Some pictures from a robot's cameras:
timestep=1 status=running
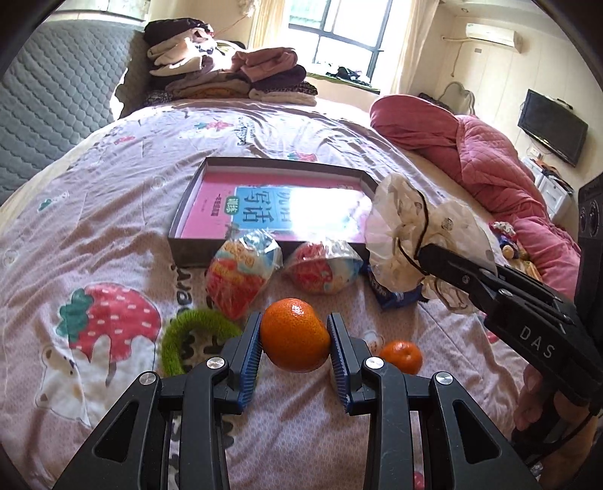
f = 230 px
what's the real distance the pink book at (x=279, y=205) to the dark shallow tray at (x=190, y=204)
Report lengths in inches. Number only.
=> 5
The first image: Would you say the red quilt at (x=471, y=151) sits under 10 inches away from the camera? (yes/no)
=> no
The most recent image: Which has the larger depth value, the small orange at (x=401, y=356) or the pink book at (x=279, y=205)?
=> pink book
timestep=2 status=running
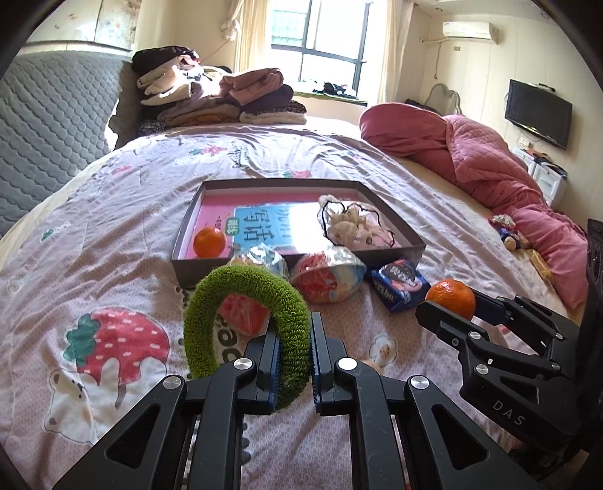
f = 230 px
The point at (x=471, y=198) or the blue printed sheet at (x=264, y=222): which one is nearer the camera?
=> blue printed sheet at (x=264, y=222)
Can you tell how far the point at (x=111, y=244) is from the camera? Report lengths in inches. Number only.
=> 10
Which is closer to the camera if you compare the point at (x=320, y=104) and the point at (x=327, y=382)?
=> point at (x=327, y=382)
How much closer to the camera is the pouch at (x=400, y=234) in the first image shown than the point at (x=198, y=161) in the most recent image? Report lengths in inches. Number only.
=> 15
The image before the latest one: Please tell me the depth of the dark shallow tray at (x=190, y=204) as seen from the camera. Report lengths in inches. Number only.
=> 11
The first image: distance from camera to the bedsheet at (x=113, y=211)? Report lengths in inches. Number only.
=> 10
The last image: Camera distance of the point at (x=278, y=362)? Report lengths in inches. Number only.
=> 3
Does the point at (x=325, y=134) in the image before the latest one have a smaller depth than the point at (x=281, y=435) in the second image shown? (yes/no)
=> no
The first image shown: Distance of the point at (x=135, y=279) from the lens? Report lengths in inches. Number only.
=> 8
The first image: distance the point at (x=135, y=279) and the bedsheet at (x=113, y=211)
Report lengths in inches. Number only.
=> 5
